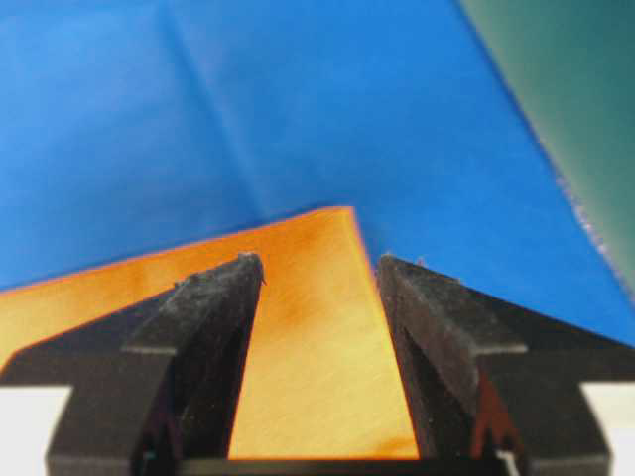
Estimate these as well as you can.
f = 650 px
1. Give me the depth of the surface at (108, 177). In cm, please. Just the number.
34.3
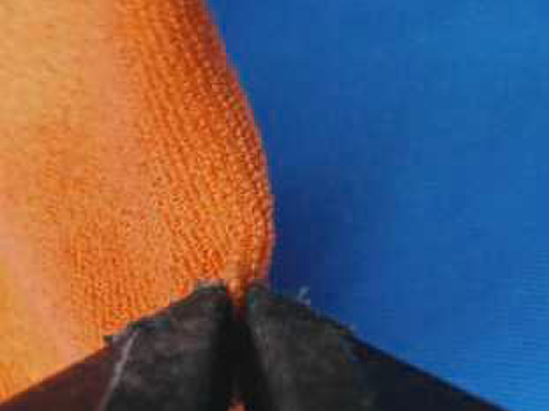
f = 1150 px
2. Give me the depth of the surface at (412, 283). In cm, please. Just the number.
29.7
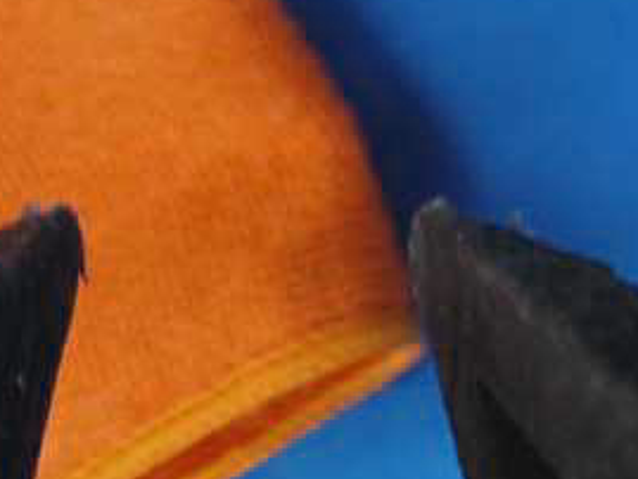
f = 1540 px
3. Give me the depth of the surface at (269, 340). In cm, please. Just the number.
20.1
